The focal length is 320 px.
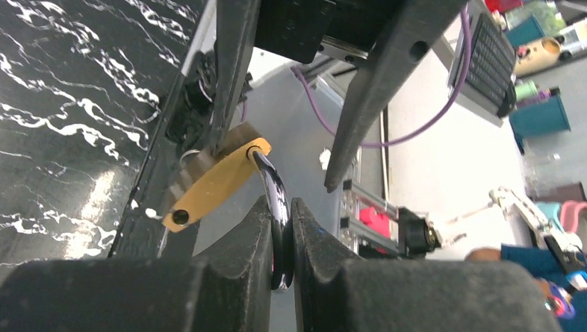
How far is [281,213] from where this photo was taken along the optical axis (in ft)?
0.39

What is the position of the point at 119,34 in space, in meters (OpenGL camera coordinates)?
(-0.286, 0.216, -0.518)

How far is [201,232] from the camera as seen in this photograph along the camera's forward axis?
0.54 m

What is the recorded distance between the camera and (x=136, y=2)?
55.4cm

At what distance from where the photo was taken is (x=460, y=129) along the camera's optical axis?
7.832ft

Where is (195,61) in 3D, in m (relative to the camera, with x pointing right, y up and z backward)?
(-0.187, 0.199, -0.607)

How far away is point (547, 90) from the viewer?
7.682 ft

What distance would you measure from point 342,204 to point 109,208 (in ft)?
1.88

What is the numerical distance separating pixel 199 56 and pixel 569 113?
2586mm

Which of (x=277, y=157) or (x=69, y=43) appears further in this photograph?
(x=277, y=157)

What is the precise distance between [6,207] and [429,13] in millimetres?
471

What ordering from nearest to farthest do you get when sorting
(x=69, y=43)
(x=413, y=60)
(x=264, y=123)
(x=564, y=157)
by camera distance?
(x=413, y=60) → (x=69, y=43) → (x=264, y=123) → (x=564, y=157)

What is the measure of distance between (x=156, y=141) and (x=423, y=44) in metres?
0.47

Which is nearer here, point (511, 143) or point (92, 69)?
point (92, 69)

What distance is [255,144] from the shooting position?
0.16 metres

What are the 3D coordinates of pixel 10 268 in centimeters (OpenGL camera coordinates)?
(-32.3, -11.8, -35.8)

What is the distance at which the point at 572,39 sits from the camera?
2.38 metres

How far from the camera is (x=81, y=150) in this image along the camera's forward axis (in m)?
0.44

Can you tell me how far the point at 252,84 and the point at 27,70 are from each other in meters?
0.30

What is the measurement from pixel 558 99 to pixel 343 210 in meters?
2.08

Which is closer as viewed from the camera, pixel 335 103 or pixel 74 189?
pixel 74 189

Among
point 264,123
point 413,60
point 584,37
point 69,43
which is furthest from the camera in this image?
point 584,37

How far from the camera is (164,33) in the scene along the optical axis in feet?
1.91
